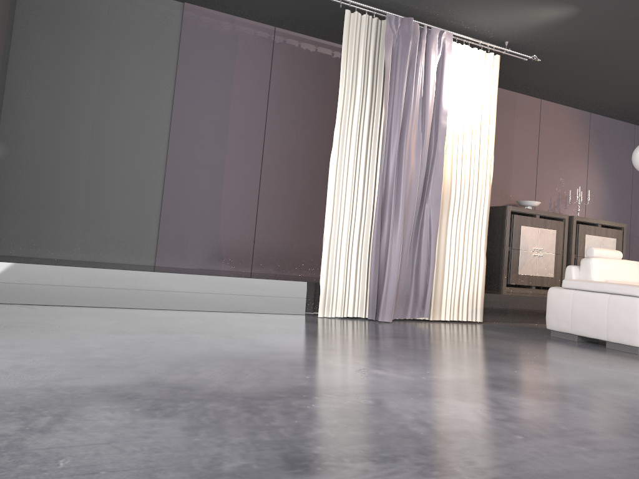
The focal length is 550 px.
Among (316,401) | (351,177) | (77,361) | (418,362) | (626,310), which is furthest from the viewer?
(351,177)

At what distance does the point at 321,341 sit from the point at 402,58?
9.53 feet

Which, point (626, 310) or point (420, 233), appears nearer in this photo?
point (626, 310)

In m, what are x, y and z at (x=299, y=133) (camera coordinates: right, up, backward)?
(-0.22, 0.87, -6.16)

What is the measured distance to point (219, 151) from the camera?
5.76 metres

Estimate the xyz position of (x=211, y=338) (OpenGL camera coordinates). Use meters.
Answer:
(-0.65, -0.76, -3.32)

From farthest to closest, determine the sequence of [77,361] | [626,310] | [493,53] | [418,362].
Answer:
[493,53], [626,310], [418,362], [77,361]

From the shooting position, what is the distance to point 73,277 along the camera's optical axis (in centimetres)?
422

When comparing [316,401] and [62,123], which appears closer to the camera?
[316,401]

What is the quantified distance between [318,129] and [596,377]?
3956 mm

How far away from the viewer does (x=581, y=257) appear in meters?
7.42

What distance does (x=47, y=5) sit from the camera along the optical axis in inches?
202

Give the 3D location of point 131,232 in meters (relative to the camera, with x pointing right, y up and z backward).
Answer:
(-1.83, -0.20, -5.39)

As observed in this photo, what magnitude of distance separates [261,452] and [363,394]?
83cm

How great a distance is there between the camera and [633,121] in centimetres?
842

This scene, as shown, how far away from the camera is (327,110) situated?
632cm

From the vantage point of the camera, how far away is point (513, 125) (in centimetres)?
752

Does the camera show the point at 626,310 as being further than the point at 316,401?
Yes

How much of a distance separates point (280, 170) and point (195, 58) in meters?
1.45

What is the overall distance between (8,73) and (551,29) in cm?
519

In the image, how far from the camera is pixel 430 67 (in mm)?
5326

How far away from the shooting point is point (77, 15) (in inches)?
206

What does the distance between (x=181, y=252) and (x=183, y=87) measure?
66.1 inches
